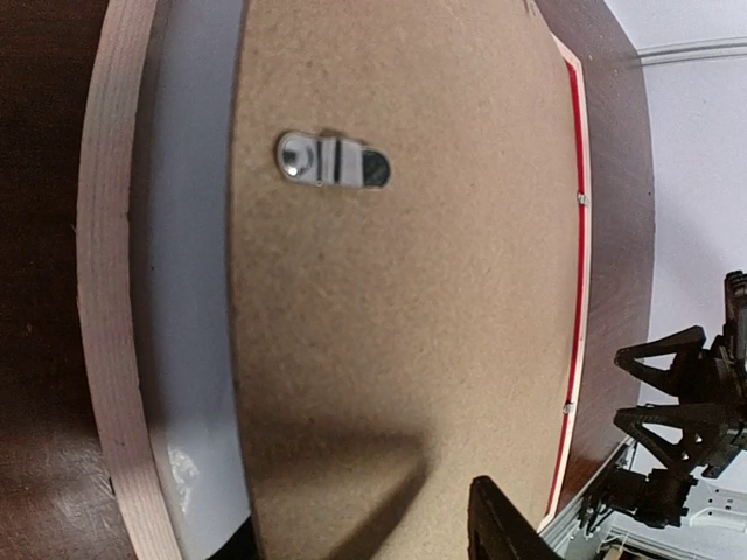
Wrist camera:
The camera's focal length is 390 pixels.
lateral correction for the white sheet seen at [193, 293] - Left.
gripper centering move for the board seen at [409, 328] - Right: 0.5 cm, up: 3.9 cm.
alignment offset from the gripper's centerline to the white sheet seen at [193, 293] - Left: 6.5 cm, up: 3.6 cm.
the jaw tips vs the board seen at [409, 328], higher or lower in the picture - Lower.
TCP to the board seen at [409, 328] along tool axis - 2.1 cm.
